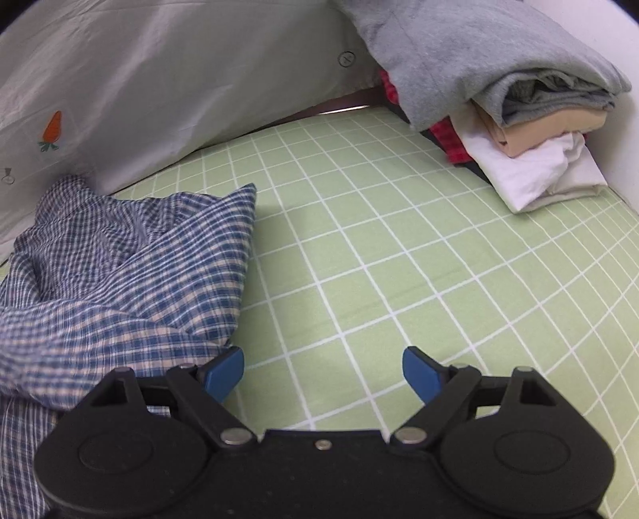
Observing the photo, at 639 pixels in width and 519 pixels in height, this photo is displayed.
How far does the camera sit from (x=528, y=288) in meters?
0.202

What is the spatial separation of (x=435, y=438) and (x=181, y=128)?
1.415 feet

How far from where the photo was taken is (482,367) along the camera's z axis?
16.9 cm

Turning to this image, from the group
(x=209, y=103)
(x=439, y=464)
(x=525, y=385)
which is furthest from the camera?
(x=209, y=103)

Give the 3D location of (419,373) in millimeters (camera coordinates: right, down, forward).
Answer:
(37, 38, 110)

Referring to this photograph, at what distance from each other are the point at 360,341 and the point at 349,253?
3.02 inches

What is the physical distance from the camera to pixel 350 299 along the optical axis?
21.0 cm

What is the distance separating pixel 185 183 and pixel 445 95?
314 mm

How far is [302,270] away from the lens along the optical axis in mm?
230

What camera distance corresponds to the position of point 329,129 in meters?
0.385

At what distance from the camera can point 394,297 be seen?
20.8cm

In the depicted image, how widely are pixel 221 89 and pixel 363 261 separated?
0.297 meters

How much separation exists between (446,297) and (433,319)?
0.072 feet

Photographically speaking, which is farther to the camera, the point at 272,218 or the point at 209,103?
the point at 209,103

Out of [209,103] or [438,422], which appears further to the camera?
[209,103]

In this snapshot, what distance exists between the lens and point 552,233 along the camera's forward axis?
0.236 meters

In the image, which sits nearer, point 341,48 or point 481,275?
point 481,275

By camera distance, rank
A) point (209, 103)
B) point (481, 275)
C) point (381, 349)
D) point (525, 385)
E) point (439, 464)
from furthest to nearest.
point (209, 103), point (481, 275), point (381, 349), point (525, 385), point (439, 464)

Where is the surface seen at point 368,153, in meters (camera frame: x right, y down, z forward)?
(0.049, -0.149, 0.336)

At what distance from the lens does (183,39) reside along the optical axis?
0.232 meters

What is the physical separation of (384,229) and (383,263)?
3.8 centimetres

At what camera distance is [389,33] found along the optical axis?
9.90 inches

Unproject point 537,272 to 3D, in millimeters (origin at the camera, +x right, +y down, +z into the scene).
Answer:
(180, -4, 210)
